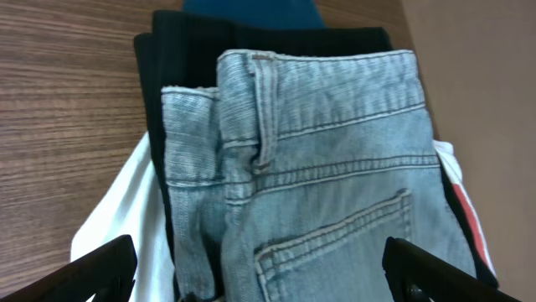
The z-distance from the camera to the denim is 0.149 meters.
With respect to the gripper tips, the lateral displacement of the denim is 0.021 meters right.
